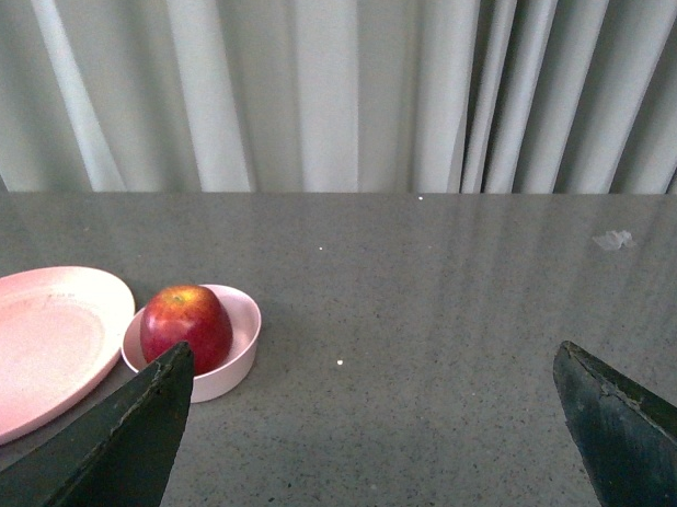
camera-to-small whitish scrap at <614, 241> distance (m): 0.591
straight-line distance the spot at pixel <108, 238> to the small whitish scrap at <614, 241> (m): 0.691
the spot at pixel <429, 404> to the apple at <185, 322> straight line (m): 0.213
farther target (the plate at <42, 349>, the apple at <185, 322>): plate
nearest to cam (the spot at pixel <108, 238>|the spot at pixel <429, 404>): spot at pixel <429, 404>
